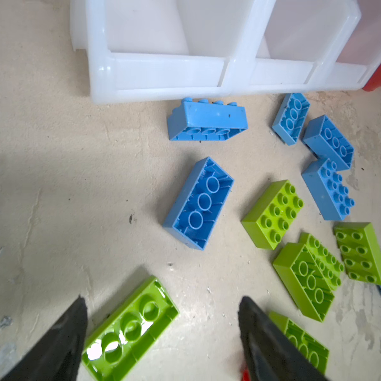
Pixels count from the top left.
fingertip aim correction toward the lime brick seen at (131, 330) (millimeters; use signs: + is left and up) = (+21, -63)
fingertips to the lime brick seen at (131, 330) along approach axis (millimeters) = 28
